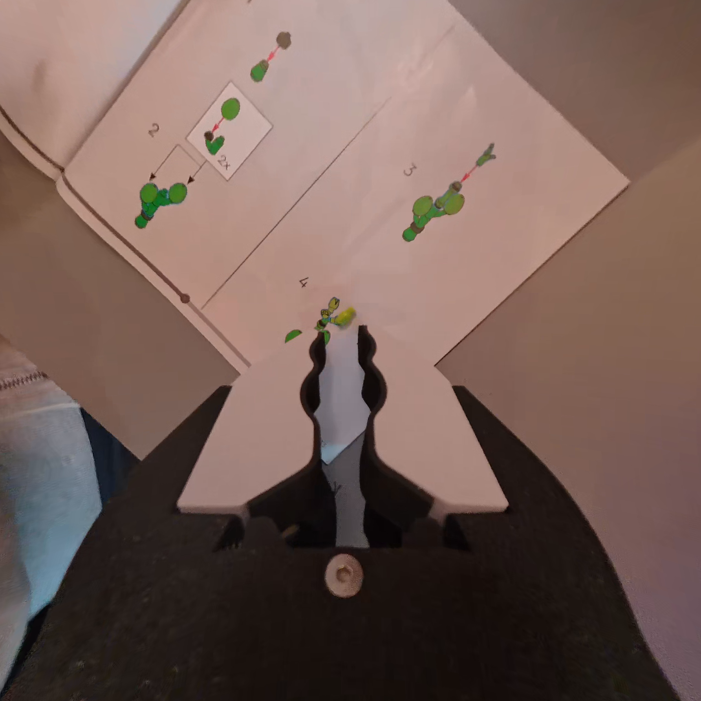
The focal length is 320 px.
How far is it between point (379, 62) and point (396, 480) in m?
0.167

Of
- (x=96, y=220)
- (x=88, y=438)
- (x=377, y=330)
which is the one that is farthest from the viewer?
(x=88, y=438)

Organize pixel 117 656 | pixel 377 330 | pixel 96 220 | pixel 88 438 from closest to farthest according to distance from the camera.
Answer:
1. pixel 117 656
2. pixel 377 330
3. pixel 96 220
4. pixel 88 438

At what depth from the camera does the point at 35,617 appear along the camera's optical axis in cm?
22.2

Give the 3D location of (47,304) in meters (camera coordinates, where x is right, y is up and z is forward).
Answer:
(-0.158, 0.024, 0.163)

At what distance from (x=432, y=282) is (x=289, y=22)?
0.128 meters

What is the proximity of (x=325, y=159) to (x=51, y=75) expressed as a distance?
142mm

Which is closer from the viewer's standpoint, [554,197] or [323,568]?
[323,568]

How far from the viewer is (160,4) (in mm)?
145

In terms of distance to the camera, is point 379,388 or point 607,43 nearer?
point 379,388

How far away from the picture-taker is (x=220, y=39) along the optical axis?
14.3cm

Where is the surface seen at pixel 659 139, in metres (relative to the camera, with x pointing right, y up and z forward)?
(0.122, 0.083, 0.129)

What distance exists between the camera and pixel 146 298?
6.18 inches

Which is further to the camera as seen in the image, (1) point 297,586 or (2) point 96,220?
(2) point 96,220

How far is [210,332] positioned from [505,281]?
13.8 cm

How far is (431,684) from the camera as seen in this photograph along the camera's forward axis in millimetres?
39

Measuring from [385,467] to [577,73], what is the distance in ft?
0.562

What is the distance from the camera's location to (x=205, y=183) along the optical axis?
0.149 meters

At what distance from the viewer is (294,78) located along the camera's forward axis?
0.465 feet

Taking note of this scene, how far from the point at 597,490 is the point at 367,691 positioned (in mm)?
148

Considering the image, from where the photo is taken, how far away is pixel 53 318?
0.163 meters

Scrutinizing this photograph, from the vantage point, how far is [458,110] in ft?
0.447

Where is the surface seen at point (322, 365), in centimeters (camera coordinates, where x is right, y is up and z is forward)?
(-1.1, -0.6, 12.0)
